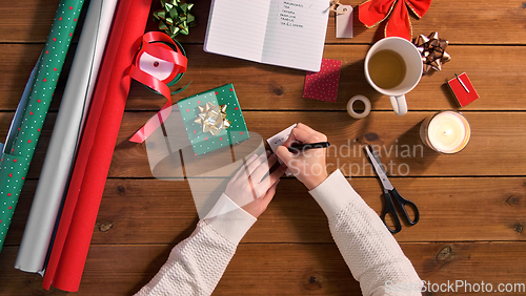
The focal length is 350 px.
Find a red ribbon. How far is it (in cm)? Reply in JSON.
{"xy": [153, 82], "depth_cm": 54.6}
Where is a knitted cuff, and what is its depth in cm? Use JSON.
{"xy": [335, 194], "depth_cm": 55.5}
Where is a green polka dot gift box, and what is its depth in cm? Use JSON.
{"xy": [213, 120], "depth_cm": 57.7}
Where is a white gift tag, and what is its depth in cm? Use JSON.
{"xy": [280, 141], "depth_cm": 59.1}
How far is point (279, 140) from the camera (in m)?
0.591
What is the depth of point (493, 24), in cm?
60.4
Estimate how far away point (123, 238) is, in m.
0.587
